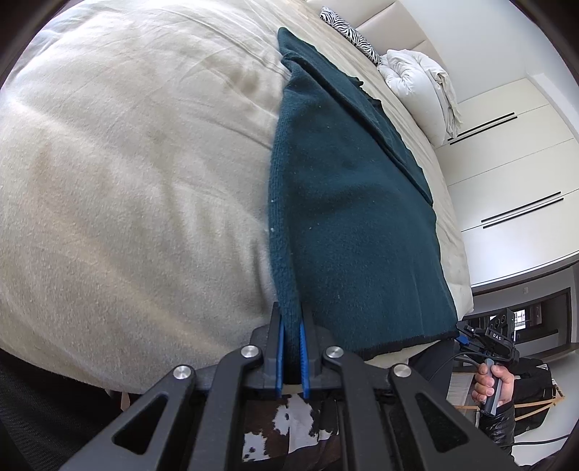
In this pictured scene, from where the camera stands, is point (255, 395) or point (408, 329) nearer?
point (255, 395)

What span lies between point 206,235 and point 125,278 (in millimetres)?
44

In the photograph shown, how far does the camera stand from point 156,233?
0.279ft

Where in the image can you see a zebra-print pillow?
[347, 30]

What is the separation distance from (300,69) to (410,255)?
0.873 feet

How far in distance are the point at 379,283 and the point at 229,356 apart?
0.498 ft

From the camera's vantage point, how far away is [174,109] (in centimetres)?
10.1

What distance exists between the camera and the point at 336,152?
20.4 centimetres

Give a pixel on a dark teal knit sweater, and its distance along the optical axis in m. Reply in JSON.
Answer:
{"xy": [347, 202], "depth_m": 0.186}

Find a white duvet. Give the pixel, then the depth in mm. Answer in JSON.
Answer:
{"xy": [419, 86], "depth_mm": 829}

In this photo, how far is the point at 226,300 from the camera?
3.98 inches

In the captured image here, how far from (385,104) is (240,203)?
2.438ft

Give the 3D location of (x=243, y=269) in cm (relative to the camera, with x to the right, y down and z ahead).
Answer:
(-2.4, 0.9, 11.1)

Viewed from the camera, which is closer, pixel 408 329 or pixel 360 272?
pixel 360 272

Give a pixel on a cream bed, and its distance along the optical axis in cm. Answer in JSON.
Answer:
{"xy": [137, 174], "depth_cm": 8.3}

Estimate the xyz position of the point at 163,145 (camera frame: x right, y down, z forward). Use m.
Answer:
(-0.067, -0.056, 0.094)

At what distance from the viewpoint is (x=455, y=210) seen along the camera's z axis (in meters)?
1.569

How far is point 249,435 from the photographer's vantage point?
132 millimetres

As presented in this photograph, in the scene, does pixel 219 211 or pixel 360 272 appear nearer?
pixel 219 211

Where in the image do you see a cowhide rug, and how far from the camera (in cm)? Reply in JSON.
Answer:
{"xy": [285, 420], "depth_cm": 16.1}

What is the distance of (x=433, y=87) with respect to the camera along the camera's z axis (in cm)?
83.8

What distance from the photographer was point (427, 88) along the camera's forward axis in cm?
83.6
